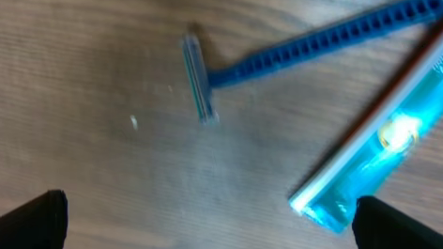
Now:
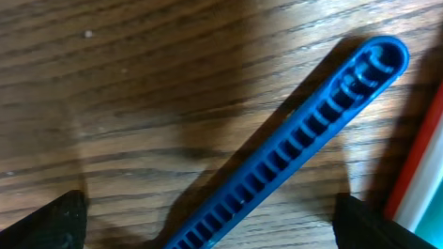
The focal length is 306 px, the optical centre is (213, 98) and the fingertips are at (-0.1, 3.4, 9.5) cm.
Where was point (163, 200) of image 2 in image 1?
[250, 44]
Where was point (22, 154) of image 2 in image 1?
out of view
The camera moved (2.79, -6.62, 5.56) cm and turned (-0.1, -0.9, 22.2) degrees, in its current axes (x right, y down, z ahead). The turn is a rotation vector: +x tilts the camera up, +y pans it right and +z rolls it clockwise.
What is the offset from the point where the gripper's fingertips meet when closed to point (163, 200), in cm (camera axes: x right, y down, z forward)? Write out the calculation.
In image 1: (250, 44)
Lens distortion: small
With the camera's turn undone = (250, 44) rotated by (0.1, 0.9, -22.2) degrees = (231, 32)
Parallax in y = 32 - 200 = -168 px
Pixels from centre = 32 - 98 = -66 px
Depth = (focal length * move down - pixels from centre * move ahead) / parallax = (306 * (-6.62) - (-66) * 5.56) / (-168) = (-2025.72 - (-366.96)) / (-168) = -1658.76 / (-168) = 9.9 cm
Right of the camera = (x - centre x) * depth / focal length = (163 - 213) * 9.9 / 306 = -1.6 cm
Down from the camera = (y - centre y) * depth / focal length = (200 - 98) * 9.9 / 306 = 3.3 cm
From the fingertips = (right, down, depth) - fingertips = (-1.6, 3.3, 9.9) - (-0.1, 3.4, 9.5) = (-1.5, -0.1, 0.4) cm
Would closing now pinch that exact spot? yes
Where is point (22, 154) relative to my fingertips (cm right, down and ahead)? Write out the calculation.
In image 1: out of view, so can't triangulate
Estimated depth: about 9.3 cm
Right of the camera = (x - centre x) * depth / focal length = (22 - 213) * 9.3 / 306 = -5.8 cm
Down from the camera = (y - centre y) * depth / focal length = (154 - 98) * 9.3 / 306 = 1.7 cm
From the fingertips = (right, down, depth) - fingertips = (-5.8, 1.7, 9.3) - (-0.1, 3.4, 9.5) = (-5.7, -1.7, -0.2) cm
Would closing now pinch that exact spot? no
